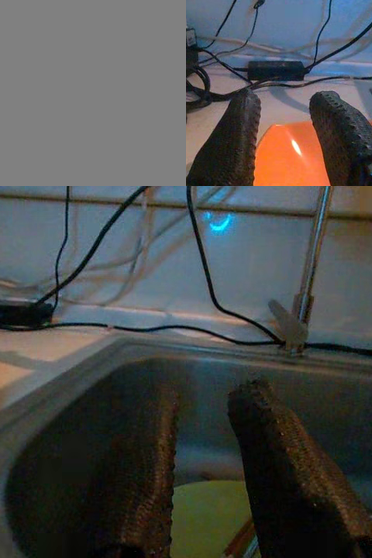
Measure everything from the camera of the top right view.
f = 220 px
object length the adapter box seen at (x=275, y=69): 14 centimeters
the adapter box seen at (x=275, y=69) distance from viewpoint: 51 centimeters
